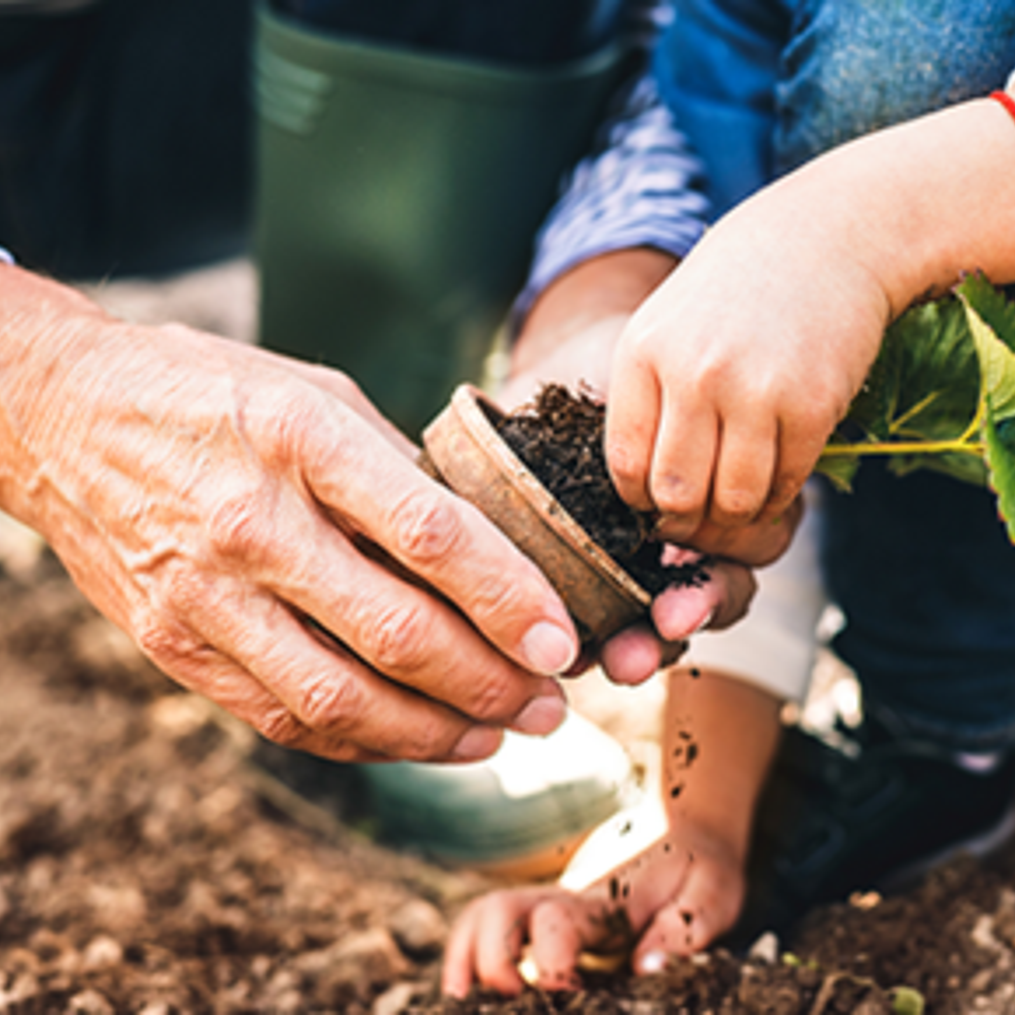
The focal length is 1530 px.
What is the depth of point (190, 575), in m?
0.367
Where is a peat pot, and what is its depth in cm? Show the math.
Position in the image: (530, 516)
Endpoints: (439, 414), (628, 624)
Span in pixels = sqrt((628 - 439)^2 + (624 - 414)^2) = 283 px
True span ≈ 6.7 cm
Distance from the camera = focal length * true span / span in pixels = 1530 * 6.7 / 283 = 36.2 cm
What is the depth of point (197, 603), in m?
0.368
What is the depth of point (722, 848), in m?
0.434
